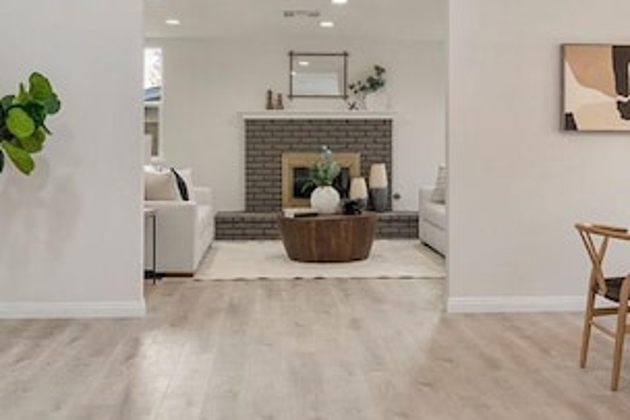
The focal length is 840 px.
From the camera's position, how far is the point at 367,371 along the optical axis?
4.24m

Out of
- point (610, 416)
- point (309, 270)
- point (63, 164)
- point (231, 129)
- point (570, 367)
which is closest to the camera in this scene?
point (610, 416)

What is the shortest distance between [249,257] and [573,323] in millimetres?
3552

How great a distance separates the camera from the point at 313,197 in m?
8.08

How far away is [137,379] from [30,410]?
0.58 m

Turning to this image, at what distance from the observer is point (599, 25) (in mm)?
5580

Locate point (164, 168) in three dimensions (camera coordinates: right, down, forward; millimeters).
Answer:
(-1447, -408, 8158)

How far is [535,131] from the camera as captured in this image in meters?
5.59

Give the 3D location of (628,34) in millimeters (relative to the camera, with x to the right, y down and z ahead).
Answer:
(2137, -1198, 5612)

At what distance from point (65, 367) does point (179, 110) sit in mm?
6128

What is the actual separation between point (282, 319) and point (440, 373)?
143cm

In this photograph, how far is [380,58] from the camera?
33.7 ft

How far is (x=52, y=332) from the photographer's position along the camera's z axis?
508 centimetres

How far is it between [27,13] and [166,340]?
7.37ft

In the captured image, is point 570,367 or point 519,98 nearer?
point 570,367

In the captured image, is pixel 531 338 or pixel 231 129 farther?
pixel 231 129

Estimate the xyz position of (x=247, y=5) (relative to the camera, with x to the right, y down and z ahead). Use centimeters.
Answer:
(-65, -198, 799)

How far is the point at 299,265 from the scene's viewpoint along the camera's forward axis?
7.51 meters

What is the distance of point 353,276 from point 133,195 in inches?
88.1

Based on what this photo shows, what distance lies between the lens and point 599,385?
4.01 meters

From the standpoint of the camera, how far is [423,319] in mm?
5412

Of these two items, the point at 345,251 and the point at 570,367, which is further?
the point at 345,251

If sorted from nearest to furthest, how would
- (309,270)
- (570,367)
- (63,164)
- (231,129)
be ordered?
1. (570,367)
2. (63,164)
3. (309,270)
4. (231,129)
